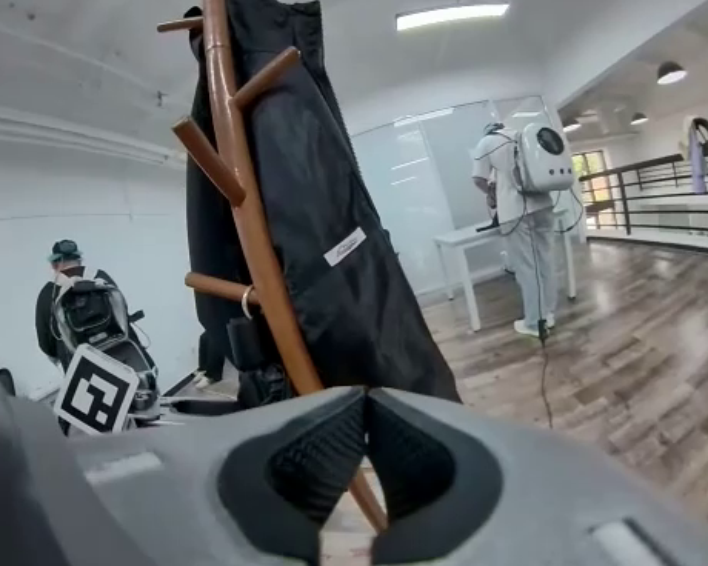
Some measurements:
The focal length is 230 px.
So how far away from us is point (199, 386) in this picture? about 225.7 centimetres
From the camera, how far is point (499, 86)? about 247.2 centimetres
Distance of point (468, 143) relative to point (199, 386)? about 458.2 centimetres
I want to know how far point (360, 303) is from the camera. about 24.3 centimetres
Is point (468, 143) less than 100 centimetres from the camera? no
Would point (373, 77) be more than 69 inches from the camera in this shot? yes
